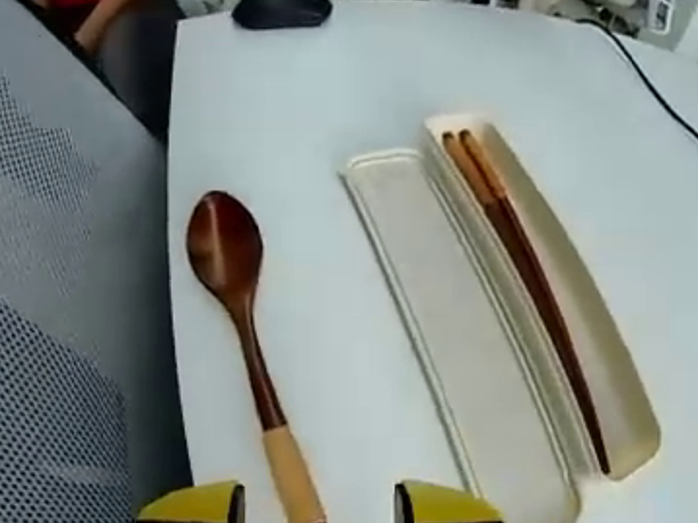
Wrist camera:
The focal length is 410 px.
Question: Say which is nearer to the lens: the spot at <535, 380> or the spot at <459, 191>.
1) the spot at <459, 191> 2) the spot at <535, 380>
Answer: 2

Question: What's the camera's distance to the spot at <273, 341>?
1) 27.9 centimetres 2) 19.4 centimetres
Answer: 2

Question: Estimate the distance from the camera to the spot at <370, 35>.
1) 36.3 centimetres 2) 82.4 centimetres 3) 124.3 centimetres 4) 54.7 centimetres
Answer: 1

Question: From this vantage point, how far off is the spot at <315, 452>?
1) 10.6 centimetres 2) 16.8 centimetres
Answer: 2

